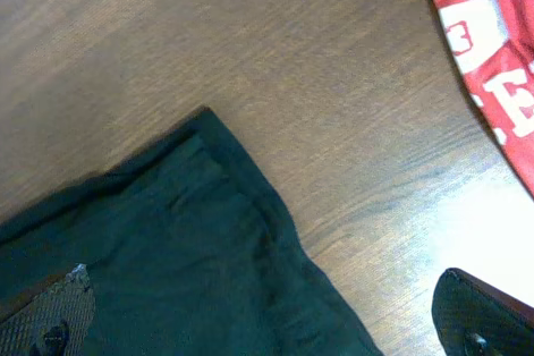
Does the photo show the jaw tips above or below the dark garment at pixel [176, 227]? The jaw tips appear below the dark garment at pixel [176, 227] in the photo.
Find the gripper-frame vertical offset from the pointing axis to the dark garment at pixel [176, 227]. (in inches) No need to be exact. It's 5 in down.
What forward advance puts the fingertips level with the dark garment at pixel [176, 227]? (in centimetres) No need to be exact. Approx. 20 cm.
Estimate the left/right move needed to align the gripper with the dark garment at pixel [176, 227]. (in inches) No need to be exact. 3 in to the left or so.
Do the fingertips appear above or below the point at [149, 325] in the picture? In the picture, the fingertips are above the point at [149, 325].
